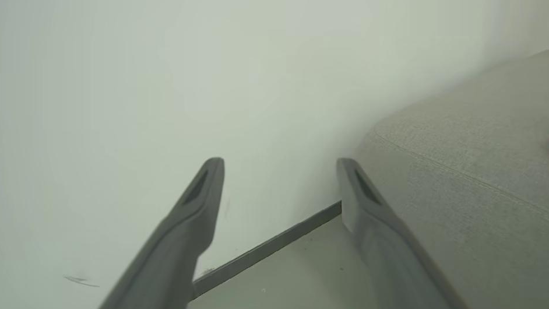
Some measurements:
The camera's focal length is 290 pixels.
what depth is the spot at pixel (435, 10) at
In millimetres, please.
I'd say 581mm.
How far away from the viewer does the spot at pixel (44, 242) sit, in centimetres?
Around 38.4cm.
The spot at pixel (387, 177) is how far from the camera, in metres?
About 0.431m from the camera.
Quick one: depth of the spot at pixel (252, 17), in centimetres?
Around 38.8cm.
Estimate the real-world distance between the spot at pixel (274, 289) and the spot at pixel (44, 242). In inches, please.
About 15.5in.
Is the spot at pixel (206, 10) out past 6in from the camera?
Yes
